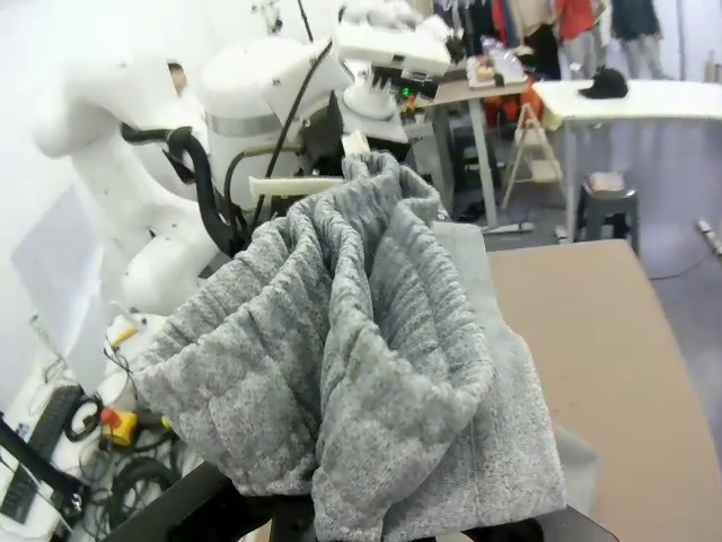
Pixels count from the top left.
From where this photo was taken, how far away is point (200, 55)?
307 centimeters
Need depth of point (539, 253) from the camera.
74 centimeters
Depth reading at point (642, 414)?
42 centimeters
Quick check: how far is point (642, 414) from point (502, 198)?
228 centimeters
is point (524, 67) further away than 500 centimeters from cam
No
How much more depth does point (712, 278) have than point (490, 256)?
73 centimeters
Measure point (539, 253) to point (524, 67), straight line.
319 centimeters
